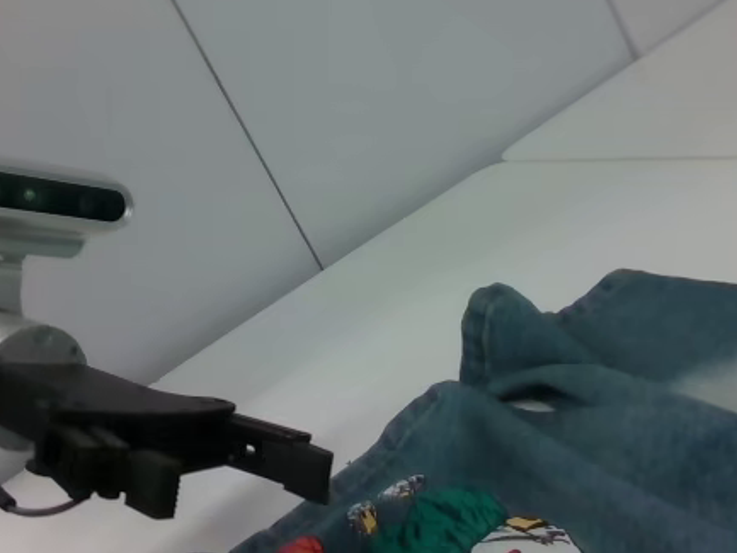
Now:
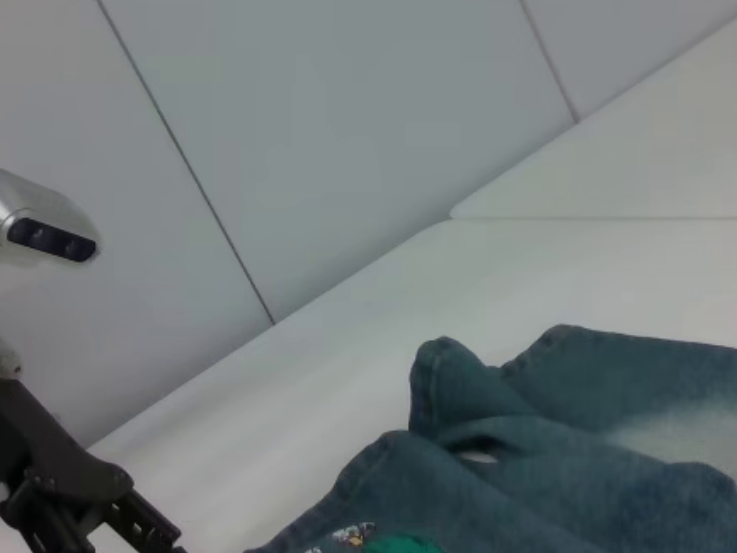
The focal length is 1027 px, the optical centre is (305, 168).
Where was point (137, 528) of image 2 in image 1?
moved
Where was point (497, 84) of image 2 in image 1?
[552, 21]
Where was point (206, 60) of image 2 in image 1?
[249, 1]
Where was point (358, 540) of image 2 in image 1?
[408, 493]
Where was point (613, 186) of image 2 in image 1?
[675, 125]
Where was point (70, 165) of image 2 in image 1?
[113, 112]
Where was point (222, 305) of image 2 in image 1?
[269, 252]
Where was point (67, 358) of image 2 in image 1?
[115, 305]
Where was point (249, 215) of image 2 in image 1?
[295, 160]
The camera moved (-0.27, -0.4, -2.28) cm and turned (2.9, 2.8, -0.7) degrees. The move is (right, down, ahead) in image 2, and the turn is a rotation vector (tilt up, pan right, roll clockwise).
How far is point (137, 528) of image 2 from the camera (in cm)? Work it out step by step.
Match in image 1: it moved, so can't triangulate
Estimated depth ≈ 50.6 cm
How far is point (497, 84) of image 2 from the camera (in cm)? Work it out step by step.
Match in image 1: (552, 21)
Lens distortion: small
Without the rotation = (552, 21) rotated by (-2.9, -2.8, 0.7) degrees = (500, 78)
Shift in y = 78 − 84 = -6 px, too small to triangulate
Estimated depth ≈ 106.2 cm
